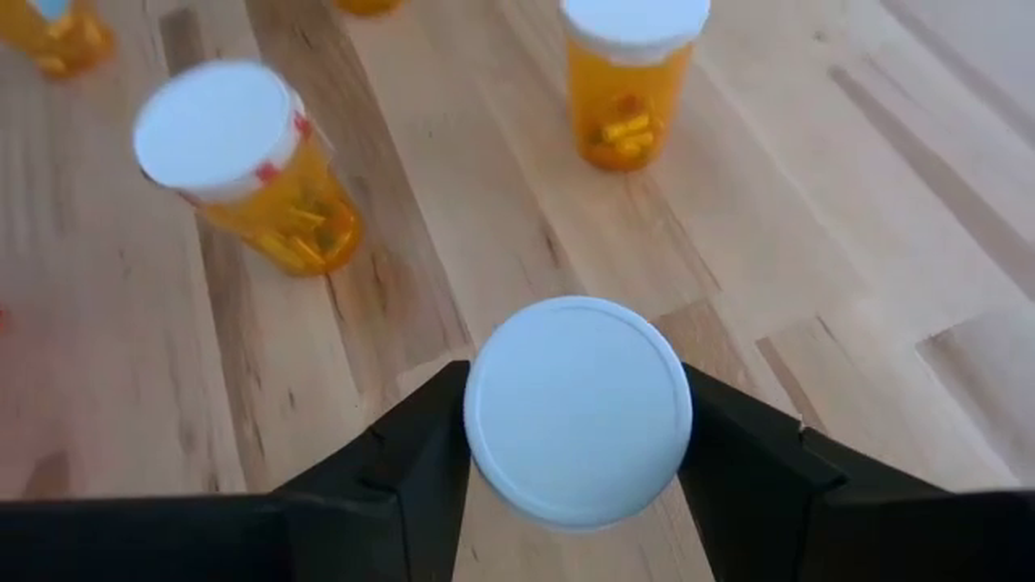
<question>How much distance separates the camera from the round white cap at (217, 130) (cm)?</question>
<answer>14.6 centimeters.</answer>
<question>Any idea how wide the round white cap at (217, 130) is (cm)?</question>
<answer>4.5 centimeters.</answer>
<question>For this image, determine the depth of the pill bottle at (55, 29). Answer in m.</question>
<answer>0.237 meters.</answer>
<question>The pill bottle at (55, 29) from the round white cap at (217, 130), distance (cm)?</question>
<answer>17.3 centimeters.</answer>
